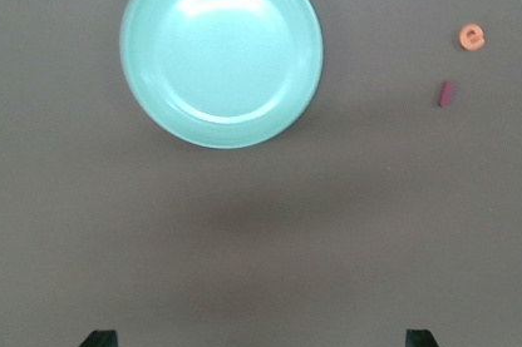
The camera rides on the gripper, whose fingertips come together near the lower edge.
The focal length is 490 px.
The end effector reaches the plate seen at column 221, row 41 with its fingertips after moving 65 mm to the left, 151 mm up and 351 mm forward.
